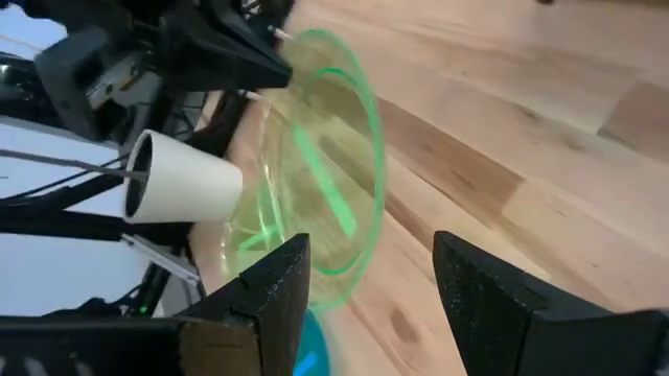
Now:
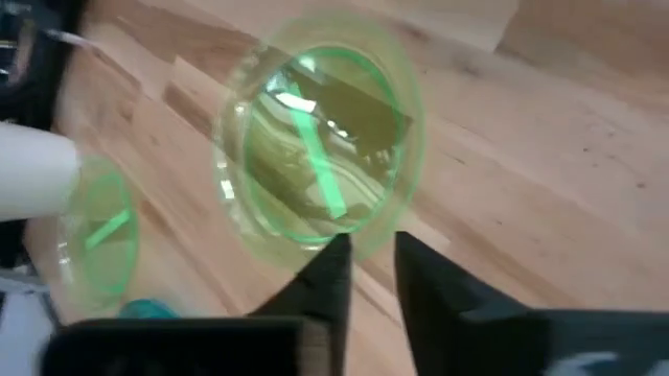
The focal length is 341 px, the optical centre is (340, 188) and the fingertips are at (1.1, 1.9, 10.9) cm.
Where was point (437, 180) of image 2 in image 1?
[542, 227]
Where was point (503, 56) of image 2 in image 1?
[605, 139]
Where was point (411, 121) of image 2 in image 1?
[522, 180]
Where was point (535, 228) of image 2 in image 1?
[627, 273]
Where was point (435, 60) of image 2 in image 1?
[545, 136]
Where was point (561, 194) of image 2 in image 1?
[654, 249]
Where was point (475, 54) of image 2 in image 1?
[580, 135]
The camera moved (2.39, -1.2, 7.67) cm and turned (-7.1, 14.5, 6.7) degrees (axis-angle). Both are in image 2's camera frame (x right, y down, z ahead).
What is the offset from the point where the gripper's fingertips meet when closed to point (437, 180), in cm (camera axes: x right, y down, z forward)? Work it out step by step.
Same point in image 1: (542, 227)
Lens distortion: small
With the camera's turn undone = (542, 227) rotated by (7.1, -14.5, -6.7) degrees = (439, 166)
Shift in y = 166 - 180 = -14 px
Pixels from centre = 166 - 188 = -22 px
Depth = (focal length * move down - pixels from centre * move ahead) / shift = (341 * (-1.2) - (-22) * 7.67) / (-14) = (-409.2 - (-168.74)) / (-14) = -240.46 / (-14) = 17.2 cm
Right of the camera = (x - centre x) * depth / focal length = (437 - 340) * 17.2 / 341 = 4.9 cm
Down from the camera = (y - centre y) * depth / focal length = (180 - 188) * 17.2 / 341 = -0.4 cm
Offset = (right, down, depth) - fingertips = (4.9, -0.4, 17.2) - (1.1, 1.9, 10.9) = (3.8, -2.3, 6.3) cm
If I closed now, would that point be between the fingertips? no
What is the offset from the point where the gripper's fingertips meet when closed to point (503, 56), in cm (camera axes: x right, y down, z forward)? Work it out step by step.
Same point in image 1: (605, 139)
Lens distortion: small
With the camera's turn undone = (605, 139) rotated by (7.1, -14.5, -6.7) degrees = (484, 82)
Shift in y = 82 - 56 = 26 px
Pixels from centre = 82 - 188 = -106 px
Depth = (focal length * move down - pixels from centre * move ahead) / shift = (341 * (-1.2) - (-106) * 7.67) / 26 = (-409.2 - (-813.02)) / 26 = 403.82 / 26 = 15.5 cm
Right of the camera = (x - centre x) * depth / focal length = (503 - 340) * 15.5 / 341 = 7.4 cm
Down from the camera = (y - centre y) * depth / focal length = (56 - 188) * 15.5 / 341 = -6.0 cm
Offset = (right, down, depth) - fingertips = (7.4, -6.0, 15.5) - (1.1, 1.9, 10.9) = (6.3, -7.9, 4.6) cm
If I closed now, would that point be between the fingertips? no
